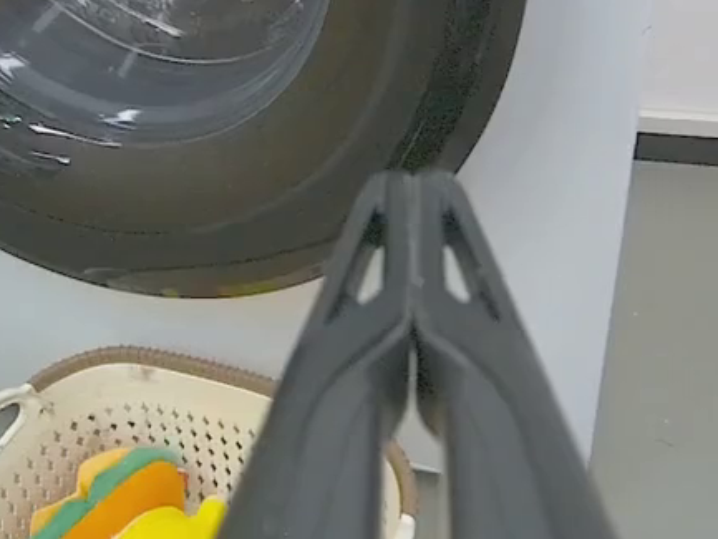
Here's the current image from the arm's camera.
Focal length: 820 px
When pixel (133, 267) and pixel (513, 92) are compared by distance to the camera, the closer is pixel (513, 92).
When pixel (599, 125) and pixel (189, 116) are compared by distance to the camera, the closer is pixel (599, 125).
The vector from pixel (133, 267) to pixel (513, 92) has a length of 27.1 cm.
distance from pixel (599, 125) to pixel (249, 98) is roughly 20.9 cm
